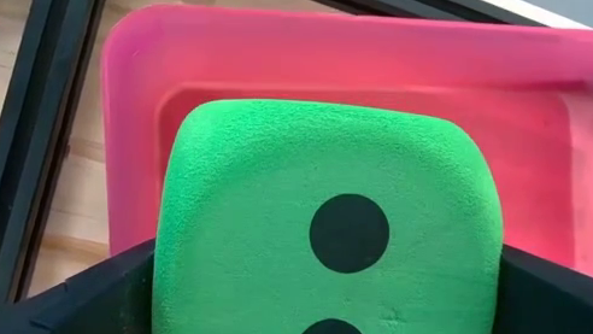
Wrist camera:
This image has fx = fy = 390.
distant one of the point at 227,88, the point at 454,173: the point at 227,88
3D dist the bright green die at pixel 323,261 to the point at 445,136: 3.7 cm
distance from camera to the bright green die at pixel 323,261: 8.1 cm
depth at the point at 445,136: 8.4 cm
